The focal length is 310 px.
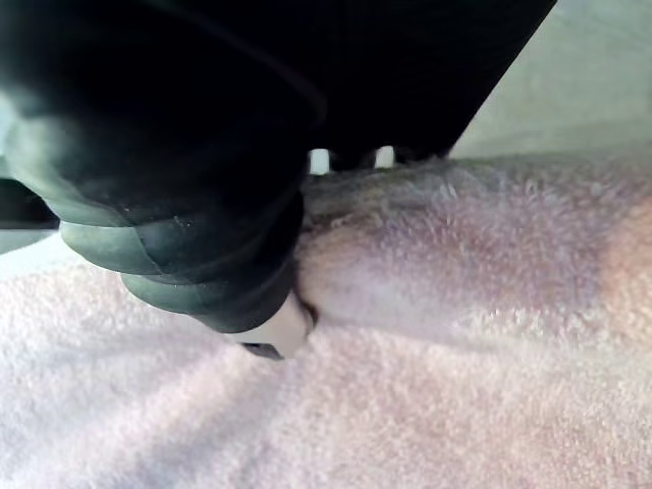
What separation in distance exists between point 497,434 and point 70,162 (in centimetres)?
15.0

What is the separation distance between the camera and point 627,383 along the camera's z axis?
0.357ft

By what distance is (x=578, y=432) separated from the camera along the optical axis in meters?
0.115

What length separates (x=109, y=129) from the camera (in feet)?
0.139

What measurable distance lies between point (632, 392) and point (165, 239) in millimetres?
160

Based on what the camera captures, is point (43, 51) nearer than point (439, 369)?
Yes

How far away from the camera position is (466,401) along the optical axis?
0.115 m

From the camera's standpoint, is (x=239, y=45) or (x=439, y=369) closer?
(x=239, y=45)

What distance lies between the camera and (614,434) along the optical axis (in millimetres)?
112

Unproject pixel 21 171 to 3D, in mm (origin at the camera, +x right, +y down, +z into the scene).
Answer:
(-43, -13, 44)

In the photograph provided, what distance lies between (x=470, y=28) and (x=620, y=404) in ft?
0.461

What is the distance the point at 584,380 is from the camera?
0.112 m

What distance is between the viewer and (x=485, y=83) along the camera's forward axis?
6.9cm

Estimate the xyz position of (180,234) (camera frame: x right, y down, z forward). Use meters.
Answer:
(-0.025, -0.004, 0.057)

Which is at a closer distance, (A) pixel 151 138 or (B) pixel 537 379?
(A) pixel 151 138

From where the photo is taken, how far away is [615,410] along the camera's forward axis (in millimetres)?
111

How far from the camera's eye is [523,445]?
11.7 centimetres

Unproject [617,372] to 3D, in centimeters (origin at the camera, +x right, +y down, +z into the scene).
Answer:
(10.9, 4.1, 10.9)

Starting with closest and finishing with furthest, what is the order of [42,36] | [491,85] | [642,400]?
[42,36], [491,85], [642,400]

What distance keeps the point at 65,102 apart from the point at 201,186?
0.063 ft

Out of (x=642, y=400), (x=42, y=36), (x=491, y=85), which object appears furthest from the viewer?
(x=642, y=400)
